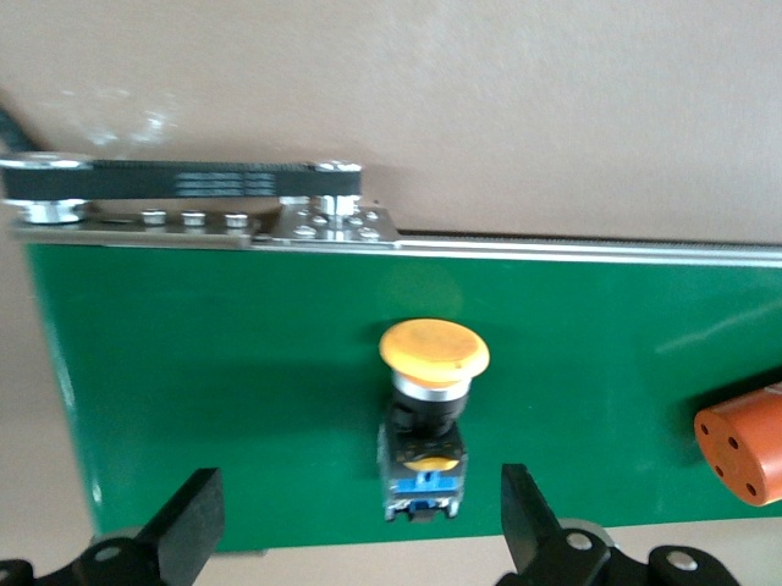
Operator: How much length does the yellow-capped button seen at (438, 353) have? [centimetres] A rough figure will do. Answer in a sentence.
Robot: At its longest, the yellow-capped button seen at (438, 353) measures roughly 4 centimetres.
